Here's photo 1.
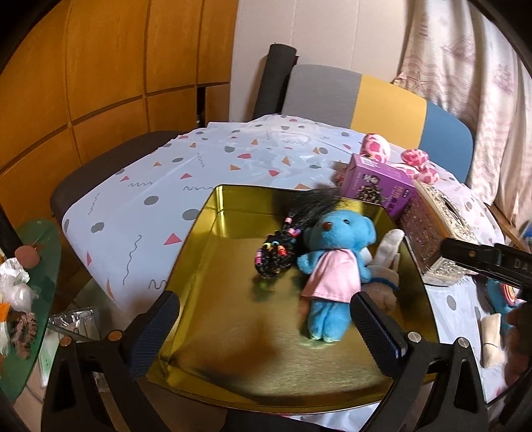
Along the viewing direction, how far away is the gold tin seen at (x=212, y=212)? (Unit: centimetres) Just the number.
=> 29
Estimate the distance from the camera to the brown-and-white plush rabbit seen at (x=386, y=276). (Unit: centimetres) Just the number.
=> 20
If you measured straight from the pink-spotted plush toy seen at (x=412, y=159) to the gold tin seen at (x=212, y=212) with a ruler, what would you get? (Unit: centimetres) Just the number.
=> 44
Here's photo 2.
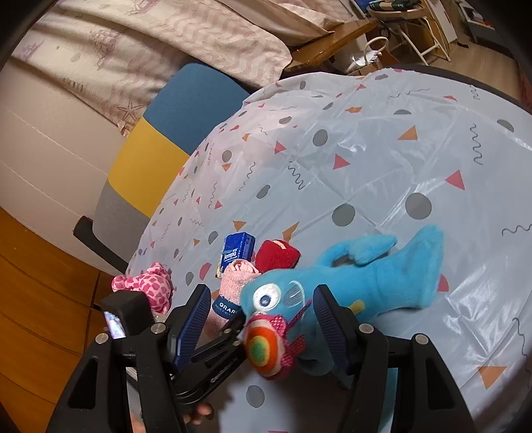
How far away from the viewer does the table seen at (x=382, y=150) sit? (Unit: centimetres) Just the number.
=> 22
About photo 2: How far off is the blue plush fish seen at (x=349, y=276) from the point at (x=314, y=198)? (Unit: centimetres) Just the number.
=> 14
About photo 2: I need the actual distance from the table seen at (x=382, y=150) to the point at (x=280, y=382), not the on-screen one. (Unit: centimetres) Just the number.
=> 31
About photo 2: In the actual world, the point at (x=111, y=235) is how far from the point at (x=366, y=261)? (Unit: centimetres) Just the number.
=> 121
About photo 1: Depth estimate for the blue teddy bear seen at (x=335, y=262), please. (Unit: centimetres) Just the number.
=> 20
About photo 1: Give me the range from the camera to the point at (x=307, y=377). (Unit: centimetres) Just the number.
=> 16
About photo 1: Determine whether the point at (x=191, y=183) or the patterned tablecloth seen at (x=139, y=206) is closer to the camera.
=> patterned tablecloth seen at (x=139, y=206)
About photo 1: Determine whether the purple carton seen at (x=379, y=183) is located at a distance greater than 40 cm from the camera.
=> no
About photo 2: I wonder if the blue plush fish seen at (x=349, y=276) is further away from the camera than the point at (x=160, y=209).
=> no
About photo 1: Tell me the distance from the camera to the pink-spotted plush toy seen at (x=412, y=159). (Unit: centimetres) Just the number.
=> 35
